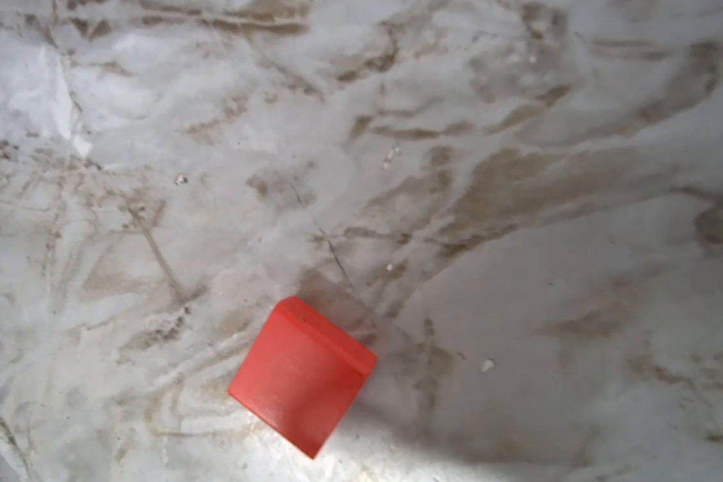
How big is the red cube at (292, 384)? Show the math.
Physical span ≈ 3.1 cm
Edges: (265, 423), (335, 324)
Span in pixels = √((335 - 265)² + (423 - 324)²) = 121 px
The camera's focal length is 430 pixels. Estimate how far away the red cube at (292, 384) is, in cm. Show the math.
Distance from the camera = focal length × physical span / span in pixels = 430 × 3.1 / 121 = 11.0 cm
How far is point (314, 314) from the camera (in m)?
0.121
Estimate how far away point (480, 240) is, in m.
0.113
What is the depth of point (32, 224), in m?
0.147
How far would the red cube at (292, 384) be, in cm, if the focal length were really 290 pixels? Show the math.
Distance from the camera = focal length × physical span / span in pixels = 290 × 3.1 / 121 = 7.4 cm
